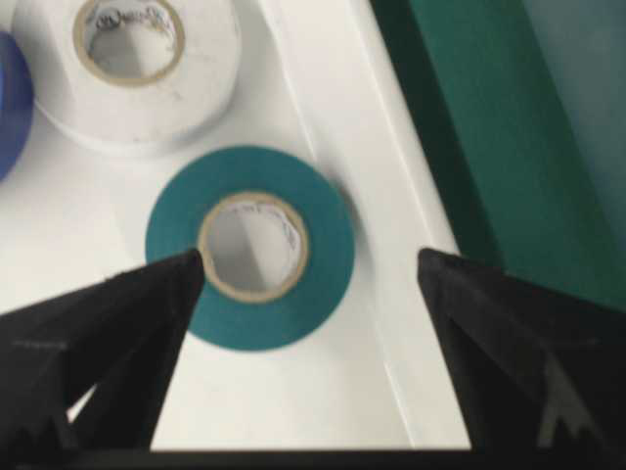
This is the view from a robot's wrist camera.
Seen from the camera, the spot at (175, 421) lies at a depth of 22.1 cm.
Between the spot at (193, 47) and the spot at (36, 383), the greater distance from the camera belongs to the spot at (193, 47).
The spot at (41, 320) lies at roughly 10.0 cm from the camera.
From the look of it, the spot at (266, 262) is 23.1 cm from the camera.
